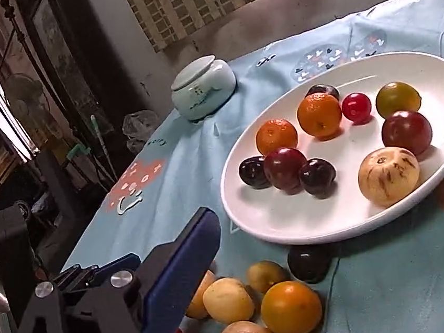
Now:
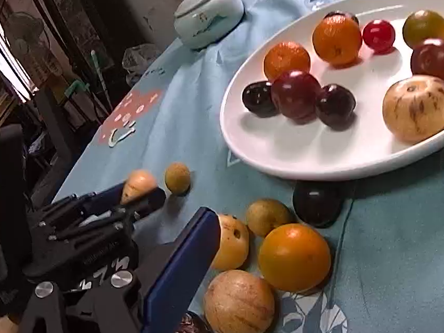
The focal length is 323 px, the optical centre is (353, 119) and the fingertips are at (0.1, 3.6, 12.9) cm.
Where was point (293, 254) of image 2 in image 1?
[289, 305]
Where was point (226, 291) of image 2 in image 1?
out of view
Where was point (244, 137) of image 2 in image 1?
[243, 208]
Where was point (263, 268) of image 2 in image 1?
[266, 319]
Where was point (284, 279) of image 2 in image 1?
[282, 325]
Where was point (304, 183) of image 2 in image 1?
[296, 247]
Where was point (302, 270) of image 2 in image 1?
[298, 317]
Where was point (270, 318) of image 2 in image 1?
out of view
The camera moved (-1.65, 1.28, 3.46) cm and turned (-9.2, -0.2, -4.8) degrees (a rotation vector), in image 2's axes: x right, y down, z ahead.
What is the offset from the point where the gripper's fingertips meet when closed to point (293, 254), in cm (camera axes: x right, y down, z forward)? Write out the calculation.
In image 1: (289, 305)
Lens distortion: too large to triangulate
Depth: about 15.0 cm
Right of the camera: about -3.0 cm
Down from the camera: about 6.8 cm
Offset = (right, down, depth) - fingertips = (-3.0, 6.8, 15.0) - (0.1, 3.6, 12.9) = (-3.1, 3.2, 2.1) cm
Between the fingers? no
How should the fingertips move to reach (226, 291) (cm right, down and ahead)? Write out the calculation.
In image 1: out of view, so can't triangulate
Depth: about 14.3 cm
Right of the camera: about -6.7 cm
Down from the camera: about 9.1 cm
Offset = (right, down, depth) - fingertips = (-6.7, 9.1, 14.3) - (0.1, 3.6, 12.9) = (-6.8, 5.5, 1.4) cm
Between the fingers? no
